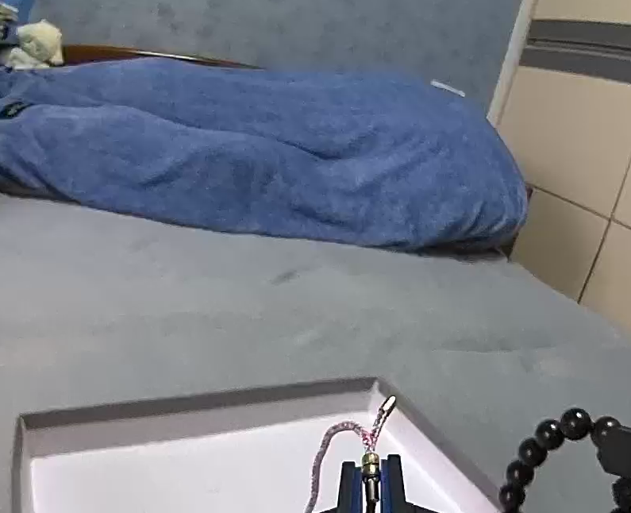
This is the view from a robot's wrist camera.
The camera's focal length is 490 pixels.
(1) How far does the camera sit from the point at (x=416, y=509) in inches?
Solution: 3.5in
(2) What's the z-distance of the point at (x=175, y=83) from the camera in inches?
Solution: 44.4in
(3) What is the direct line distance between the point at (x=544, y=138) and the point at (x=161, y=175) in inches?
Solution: 60.1in
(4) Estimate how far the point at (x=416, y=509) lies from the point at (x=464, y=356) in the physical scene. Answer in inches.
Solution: 20.7in
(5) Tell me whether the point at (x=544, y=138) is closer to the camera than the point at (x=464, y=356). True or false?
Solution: false
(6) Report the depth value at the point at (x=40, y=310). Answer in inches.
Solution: 18.4in
